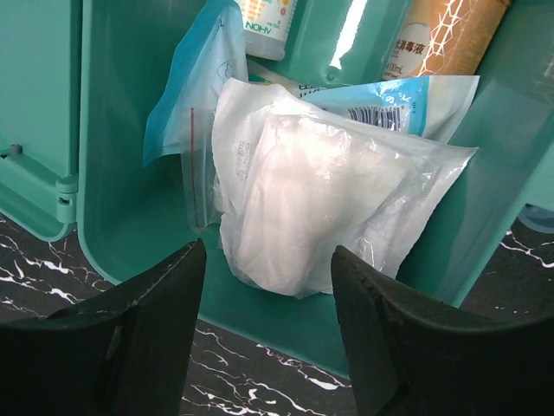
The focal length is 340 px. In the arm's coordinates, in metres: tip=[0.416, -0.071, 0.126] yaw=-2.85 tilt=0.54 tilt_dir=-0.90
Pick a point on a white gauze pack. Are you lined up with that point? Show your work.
White gauze pack: at (314, 181)
Going straight down, the gripper lands at: (270, 245)
Error right in the image ≈ 0.019 m
Error up in the image ≈ 0.031 m
Image right, in the arm's axes = (cos(yaw), sin(yaw)) = (cos(-2.85), sin(-2.85)) = (-0.958, -0.287)
Image up, in the arm's axes = (-sin(yaw), cos(yaw)) = (0.287, -0.958)
Move = error right × image right + error up × image up = 0.019 × (-0.958, -0.287) + 0.031 × (0.287, -0.958) = (-0.009, -0.035) m
New position = tip + move = (0.416, -0.071) + (-0.009, -0.035) = (0.407, -0.106) m
Length of the move = √((-0.009)² + (-0.035)²) = 0.036 m
Lined up (within 0.02 m)? 0.036 ≥ 0.02, so no
